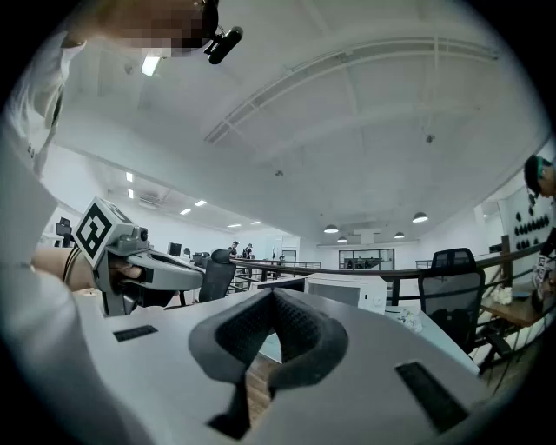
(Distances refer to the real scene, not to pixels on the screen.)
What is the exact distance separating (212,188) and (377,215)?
21.291ft

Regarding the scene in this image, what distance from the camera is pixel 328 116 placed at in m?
2.004

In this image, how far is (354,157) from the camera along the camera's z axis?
2.854 m

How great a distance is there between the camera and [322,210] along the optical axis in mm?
5333

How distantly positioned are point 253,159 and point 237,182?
0.704m

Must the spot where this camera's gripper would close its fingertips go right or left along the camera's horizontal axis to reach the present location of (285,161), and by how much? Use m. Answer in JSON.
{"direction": "right", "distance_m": 0.223}

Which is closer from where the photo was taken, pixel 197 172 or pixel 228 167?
pixel 197 172

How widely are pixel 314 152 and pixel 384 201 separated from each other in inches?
139.20

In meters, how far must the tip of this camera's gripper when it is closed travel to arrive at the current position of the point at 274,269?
1.440

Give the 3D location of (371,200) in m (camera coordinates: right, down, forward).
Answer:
(3.520, -0.844, 4.257)

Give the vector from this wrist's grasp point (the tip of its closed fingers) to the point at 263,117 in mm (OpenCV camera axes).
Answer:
(-244, -2044, 1987)

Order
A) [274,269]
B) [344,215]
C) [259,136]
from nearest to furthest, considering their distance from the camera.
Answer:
[274,269]
[259,136]
[344,215]

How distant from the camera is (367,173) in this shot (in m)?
3.222

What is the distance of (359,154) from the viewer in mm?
2729

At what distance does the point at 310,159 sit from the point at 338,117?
4.018ft

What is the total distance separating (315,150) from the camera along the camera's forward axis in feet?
9.318

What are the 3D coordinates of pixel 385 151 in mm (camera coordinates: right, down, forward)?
(2654, -1749, 2449)

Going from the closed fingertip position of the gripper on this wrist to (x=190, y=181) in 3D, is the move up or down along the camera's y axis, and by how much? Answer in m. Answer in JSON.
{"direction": "up", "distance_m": 0.882}

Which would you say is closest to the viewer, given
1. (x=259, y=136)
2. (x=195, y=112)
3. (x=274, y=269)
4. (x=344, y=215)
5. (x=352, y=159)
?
(x=274, y=269)

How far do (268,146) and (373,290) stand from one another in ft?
10.209

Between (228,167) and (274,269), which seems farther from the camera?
(228,167)

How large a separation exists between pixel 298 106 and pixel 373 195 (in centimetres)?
389.6

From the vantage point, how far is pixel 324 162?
3.133 meters

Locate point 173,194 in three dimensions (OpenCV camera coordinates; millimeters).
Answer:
(-4404, -1222, 4685)

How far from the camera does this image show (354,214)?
527.3cm

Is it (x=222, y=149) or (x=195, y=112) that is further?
(x=222, y=149)

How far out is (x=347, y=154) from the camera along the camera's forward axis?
2811 millimetres
